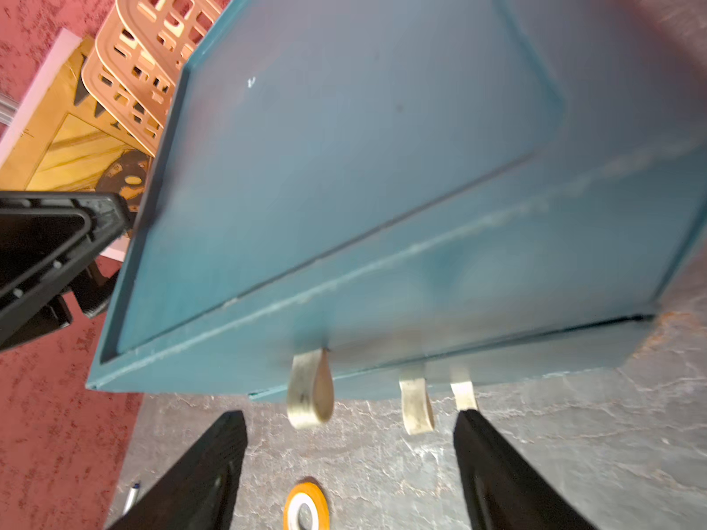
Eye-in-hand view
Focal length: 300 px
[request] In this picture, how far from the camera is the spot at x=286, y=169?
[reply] 0.084 m
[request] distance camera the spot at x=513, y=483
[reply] 0.067 m
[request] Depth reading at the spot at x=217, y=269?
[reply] 0.091 m
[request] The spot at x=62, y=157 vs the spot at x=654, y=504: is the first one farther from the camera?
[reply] Yes
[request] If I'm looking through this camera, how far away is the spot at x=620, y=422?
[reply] 0.189 m
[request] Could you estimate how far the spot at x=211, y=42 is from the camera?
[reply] 0.190 m
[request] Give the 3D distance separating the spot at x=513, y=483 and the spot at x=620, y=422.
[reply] 0.183 m
